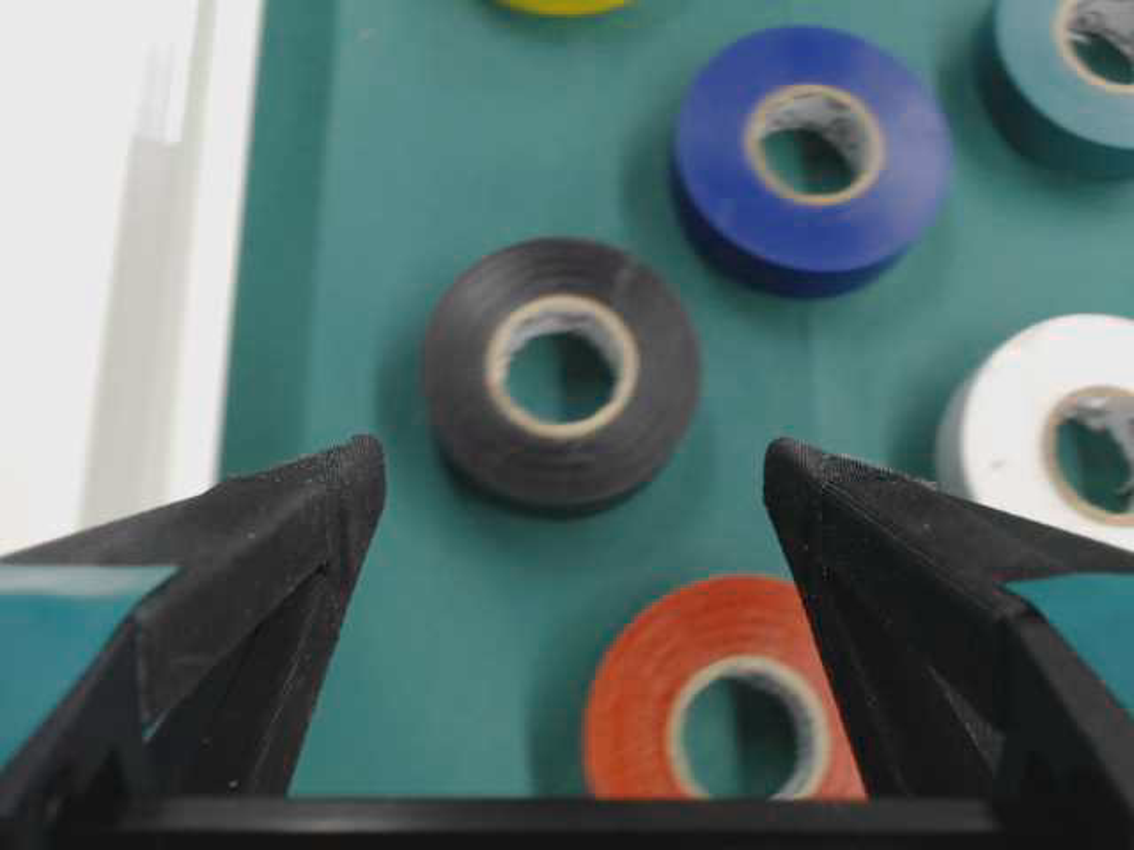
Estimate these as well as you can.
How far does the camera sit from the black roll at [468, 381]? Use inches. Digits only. 11.0
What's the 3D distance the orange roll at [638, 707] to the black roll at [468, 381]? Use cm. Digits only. 8.8
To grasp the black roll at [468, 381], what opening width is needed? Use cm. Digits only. 6.9
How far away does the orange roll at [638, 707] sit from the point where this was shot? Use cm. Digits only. 25.9
